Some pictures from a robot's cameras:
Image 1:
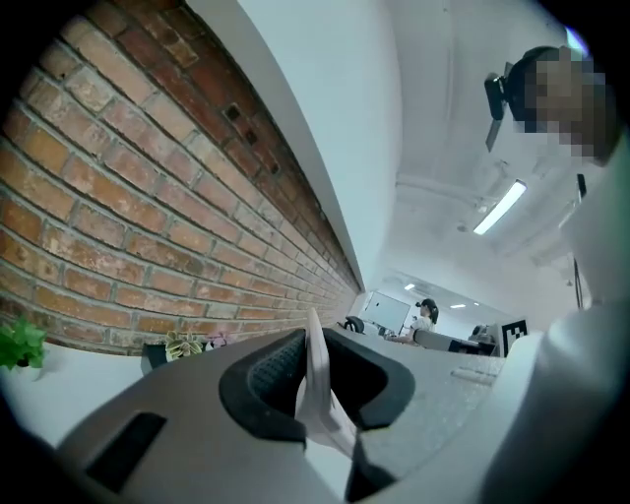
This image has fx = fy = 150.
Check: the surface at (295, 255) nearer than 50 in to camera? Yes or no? yes
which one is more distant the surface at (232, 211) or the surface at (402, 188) the surface at (402, 188)
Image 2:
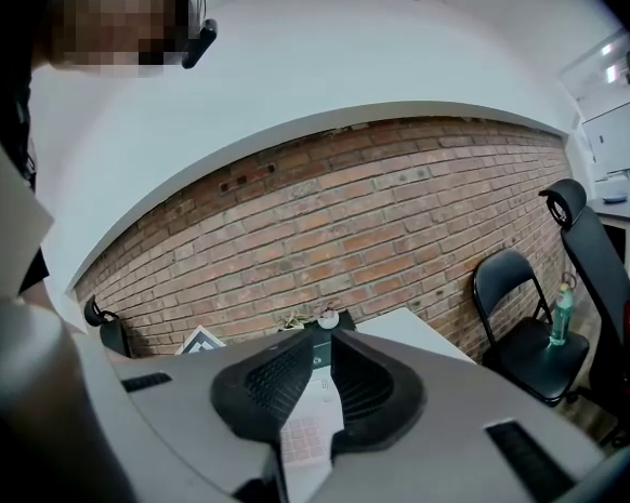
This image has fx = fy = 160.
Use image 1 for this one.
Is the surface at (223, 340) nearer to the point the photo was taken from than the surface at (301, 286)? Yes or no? yes
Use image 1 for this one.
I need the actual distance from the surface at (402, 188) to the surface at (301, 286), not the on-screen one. 77.9 in
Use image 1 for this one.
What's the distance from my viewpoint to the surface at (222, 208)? 13.0 in
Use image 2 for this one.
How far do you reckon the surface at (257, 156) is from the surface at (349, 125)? 14.3 in
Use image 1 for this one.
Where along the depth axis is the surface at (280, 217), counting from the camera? 20.2 in
